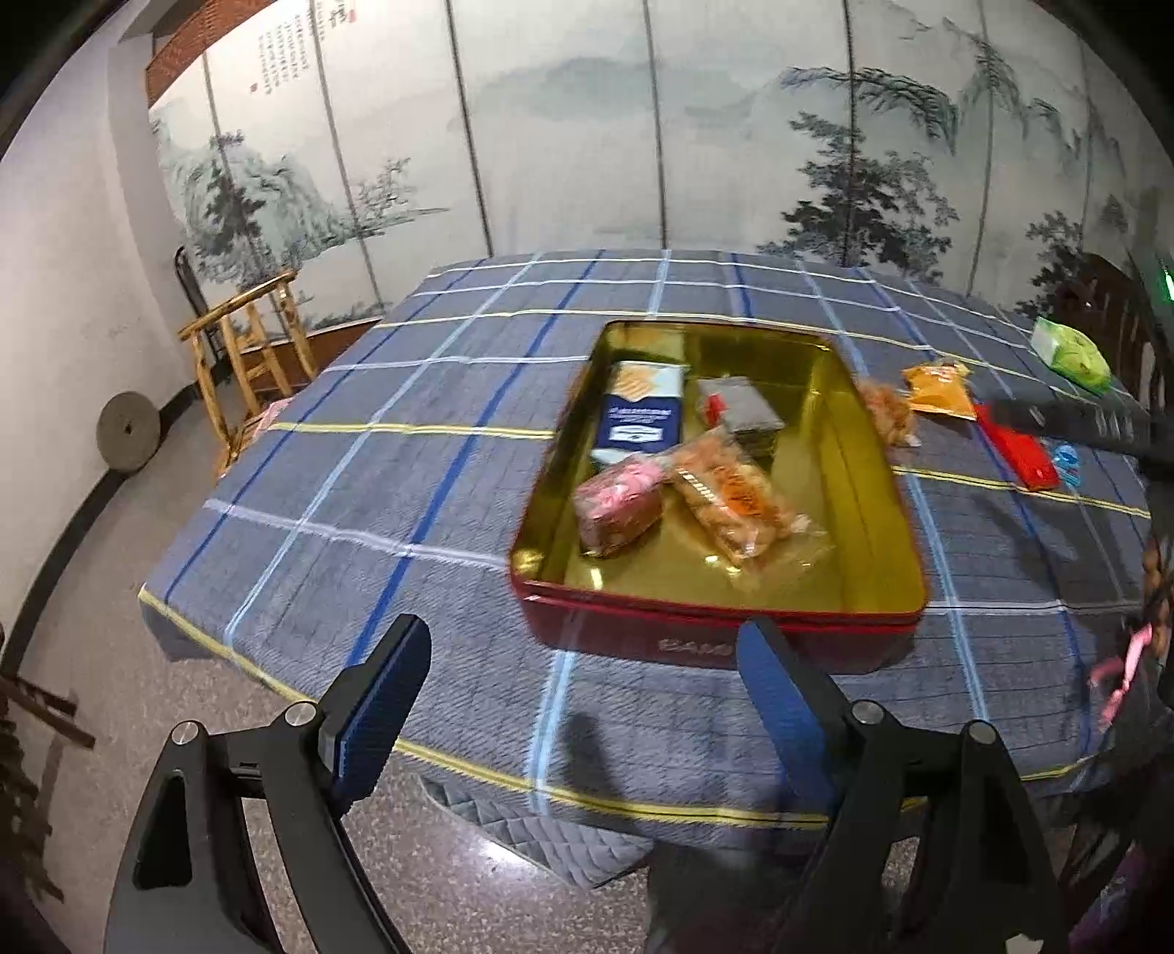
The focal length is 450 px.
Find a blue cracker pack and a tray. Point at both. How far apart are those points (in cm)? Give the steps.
Blue cracker pack: pixel (642, 398), depth ≈ 30.0 cm
Tray: pixel (613, 601), depth ≈ 16.2 cm
Difference across the image ≈ 10.9 cm
Depth difference = 30.0 − 16.2 = 13.8 cm
Straight-line distance = √(difference across the image² + depth difference²) = √(10.9² + 13.8²) = 17.6 cm
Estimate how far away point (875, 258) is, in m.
0.911
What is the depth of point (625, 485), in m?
0.221
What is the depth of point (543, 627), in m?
0.187
